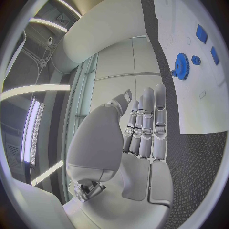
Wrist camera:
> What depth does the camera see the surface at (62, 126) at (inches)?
It's roughly 55.8 in from the lens.
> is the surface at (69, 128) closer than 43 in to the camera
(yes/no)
no
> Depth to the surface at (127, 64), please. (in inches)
Roughly 46.3 in.
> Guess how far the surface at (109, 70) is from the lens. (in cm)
130.5 cm, roughly.
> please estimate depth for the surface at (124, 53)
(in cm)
Depth: 124.9 cm.
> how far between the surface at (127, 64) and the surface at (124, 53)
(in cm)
33.4 cm or so.
